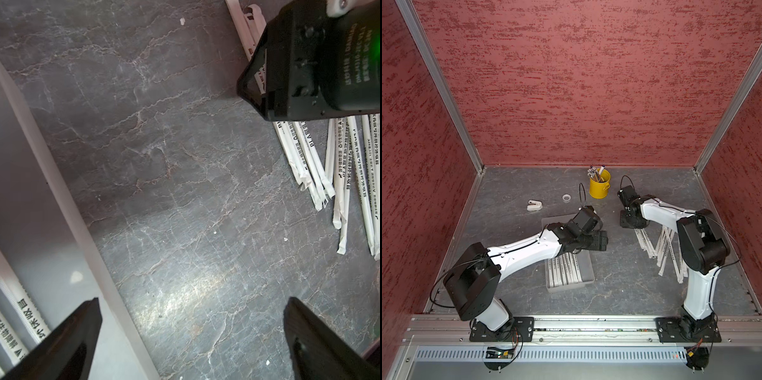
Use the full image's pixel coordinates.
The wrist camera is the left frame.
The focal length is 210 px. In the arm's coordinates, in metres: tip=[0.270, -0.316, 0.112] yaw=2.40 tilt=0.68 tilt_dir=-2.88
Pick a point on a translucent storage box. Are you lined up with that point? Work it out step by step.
Translucent storage box: at (60, 184)
Where the gripper would land, going straight down: (145, 260)
Error right in the picture ~ -0.067 m
Error up in the picture ~ 0.061 m
Picture right, in the arm's axes = (cos(yaw), sin(yaw)) = (cos(2.40), sin(2.40)) = (-0.737, 0.675)
Picture up, in the arm's axes = (-sin(yaw), cos(yaw)) = (-0.675, -0.737)
Move = error right * picture right + error up * picture up = -0.067 * (-0.737, 0.675) + 0.061 * (-0.675, -0.737) = (0.008, -0.090) m
Goal = tip + move = (0.270, -0.316) + (0.008, -0.090) = (0.278, -0.406) m
Distance to move = sqrt(0.008**2 + (-0.090)**2) = 0.090 m
Lined up (within 0.02 m)? 0.090 >= 0.02, so no
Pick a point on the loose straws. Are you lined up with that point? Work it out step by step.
Loose straws: at (349, 171)
Where the gripper would land, going straight down: (145, 260)
Error right in the picture ~ 0.284 m
Error up in the picture ~ 0.089 m
Picture right, in the arm's axes = (cos(yaw), sin(yaw)) = (cos(2.40), sin(2.40)) = (-0.737, 0.675)
Picture up, in the arm's axes = (-sin(yaw), cos(yaw)) = (-0.675, -0.737)
Move = error right * picture right + error up * picture up = 0.284 * (-0.737, 0.675) + 0.089 * (-0.675, -0.737) = (-0.269, 0.126) m
Goal = tip + move = (0.270, -0.316) + (-0.269, 0.126) = (0.001, -0.190) m
Distance to move = sqrt((-0.269)**2 + 0.126**2) = 0.297 m
Lined up (within 0.02 m)? 0.297 >= 0.02, so no
